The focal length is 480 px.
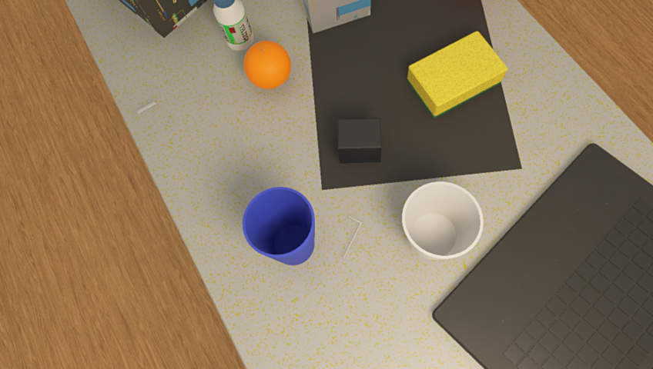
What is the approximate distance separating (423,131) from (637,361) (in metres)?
0.368

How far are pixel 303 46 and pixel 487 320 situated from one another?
1.516 feet

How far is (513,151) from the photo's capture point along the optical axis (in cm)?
64.4

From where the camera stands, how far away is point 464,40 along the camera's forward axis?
66.5 cm

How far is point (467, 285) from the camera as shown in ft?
1.899

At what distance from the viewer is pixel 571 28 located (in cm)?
173.6

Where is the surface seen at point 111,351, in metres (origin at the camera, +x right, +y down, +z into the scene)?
(-0.662, 0.515, 1.479)

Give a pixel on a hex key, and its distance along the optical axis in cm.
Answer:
(354, 236), 61.9 cm

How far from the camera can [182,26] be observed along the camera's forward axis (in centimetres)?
75.7

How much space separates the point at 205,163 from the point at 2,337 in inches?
51.49

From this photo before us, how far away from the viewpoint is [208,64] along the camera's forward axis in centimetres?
72.9

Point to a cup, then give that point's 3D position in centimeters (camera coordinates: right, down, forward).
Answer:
(442, 221), at (14.9, 4.7, 61.6)

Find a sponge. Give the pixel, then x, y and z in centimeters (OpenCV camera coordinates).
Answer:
(456, 74), at (17.5, -14.9, 64.8)

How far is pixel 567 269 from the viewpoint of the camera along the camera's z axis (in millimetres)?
576

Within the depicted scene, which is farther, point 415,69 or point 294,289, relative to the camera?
point 415,69

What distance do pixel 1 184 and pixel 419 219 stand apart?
5.486 ft

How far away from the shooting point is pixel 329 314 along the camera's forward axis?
592 mm

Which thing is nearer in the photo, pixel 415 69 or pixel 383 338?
pixel 383 338

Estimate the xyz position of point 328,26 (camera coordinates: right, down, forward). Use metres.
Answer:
(0.003, -0.240, 0.729)

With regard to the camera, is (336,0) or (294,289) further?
(336,0)
